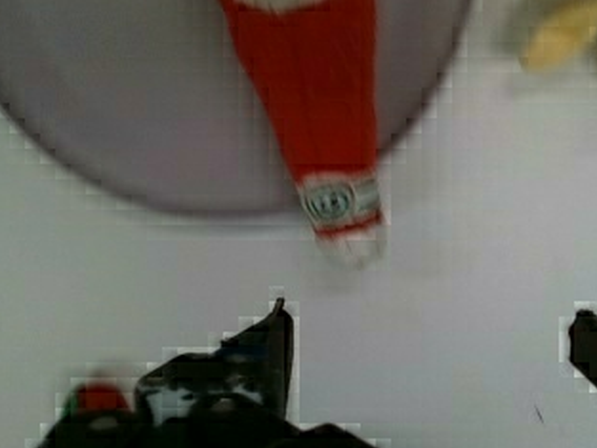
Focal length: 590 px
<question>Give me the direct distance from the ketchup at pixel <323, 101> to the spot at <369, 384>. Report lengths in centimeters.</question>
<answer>~13.5 cm</answer>
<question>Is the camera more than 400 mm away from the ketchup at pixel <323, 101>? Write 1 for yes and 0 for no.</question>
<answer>0</answer>
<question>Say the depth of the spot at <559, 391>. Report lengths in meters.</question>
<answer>~0.279 m</answer>
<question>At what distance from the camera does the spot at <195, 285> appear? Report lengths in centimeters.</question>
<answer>~29.2 cm</answer>
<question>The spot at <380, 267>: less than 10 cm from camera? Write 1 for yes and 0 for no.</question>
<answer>0</answer>
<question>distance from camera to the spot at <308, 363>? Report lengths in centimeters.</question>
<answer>~28.5 cm</answer>
